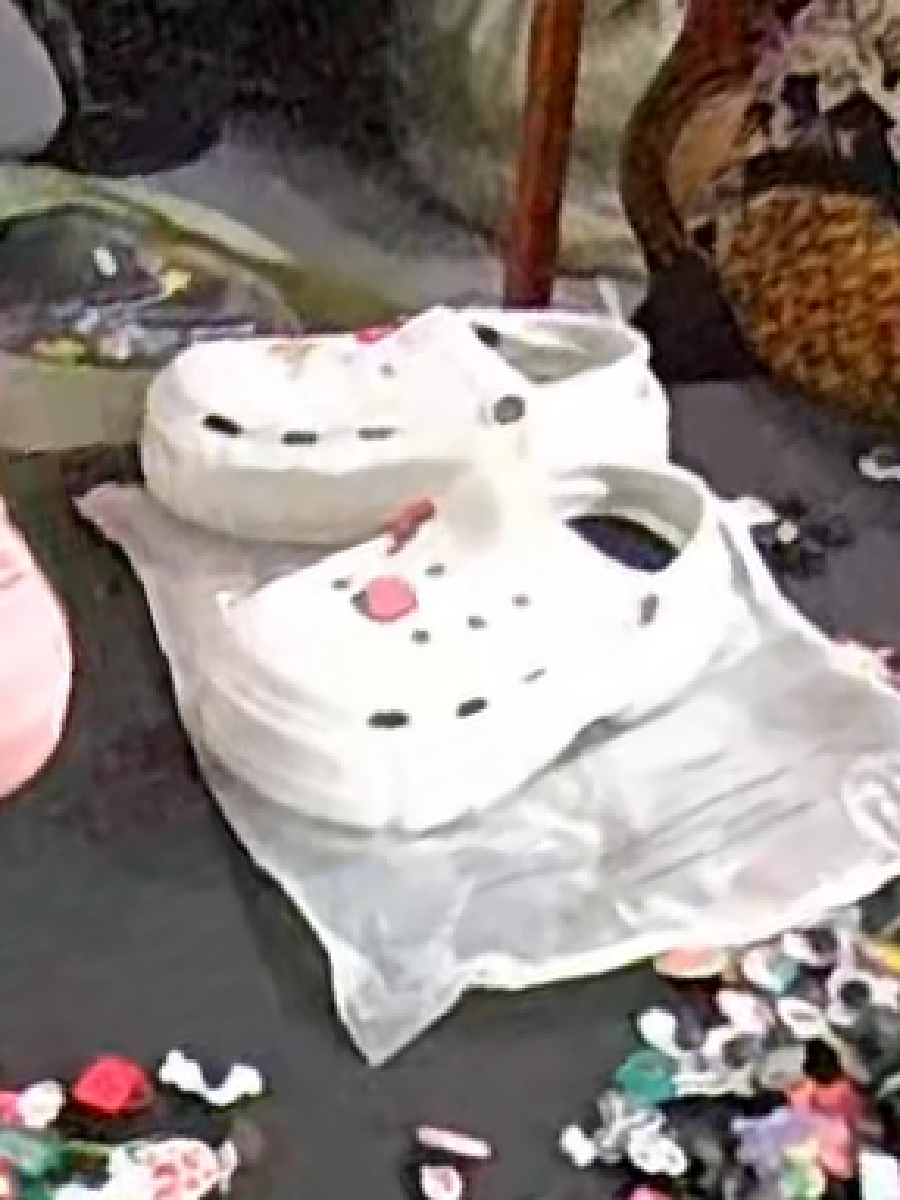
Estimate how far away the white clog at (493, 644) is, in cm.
89.1
